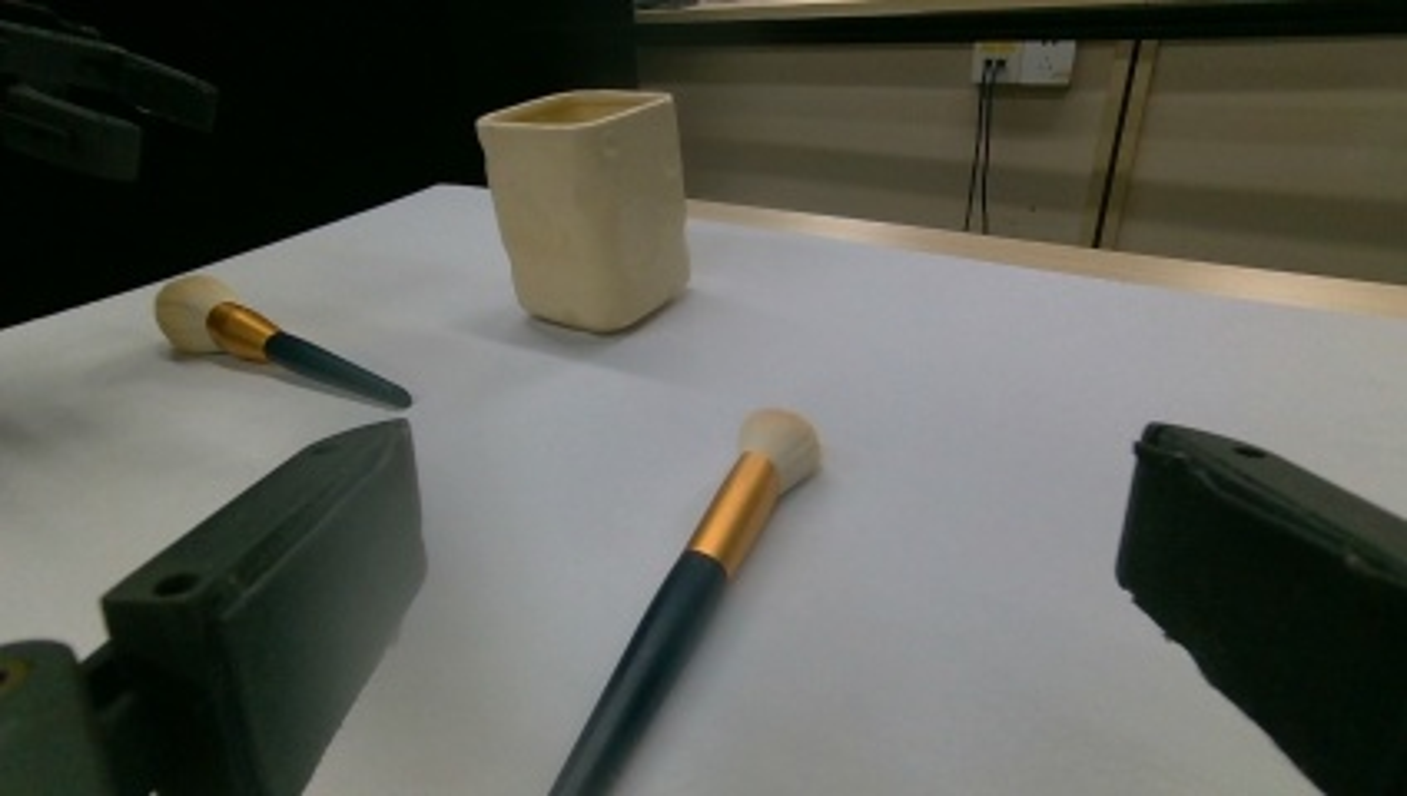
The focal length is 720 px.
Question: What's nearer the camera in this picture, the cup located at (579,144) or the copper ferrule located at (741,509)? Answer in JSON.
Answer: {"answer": "copper ferrule"}

